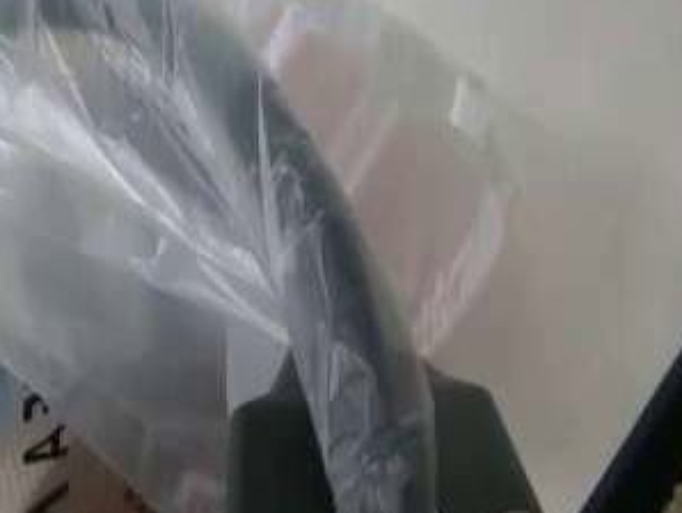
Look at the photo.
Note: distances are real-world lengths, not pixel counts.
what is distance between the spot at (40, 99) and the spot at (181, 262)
About 35mm.
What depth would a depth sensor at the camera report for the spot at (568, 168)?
About 411mm.
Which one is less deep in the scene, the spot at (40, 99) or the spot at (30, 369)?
The spot at (40, 99).
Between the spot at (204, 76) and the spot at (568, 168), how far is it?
About 319mm.
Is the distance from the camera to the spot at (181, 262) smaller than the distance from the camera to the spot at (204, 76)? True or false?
False.
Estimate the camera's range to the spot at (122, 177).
About 140mm.
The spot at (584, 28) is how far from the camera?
About 391mm.
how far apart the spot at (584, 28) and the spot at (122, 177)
About 306mm.
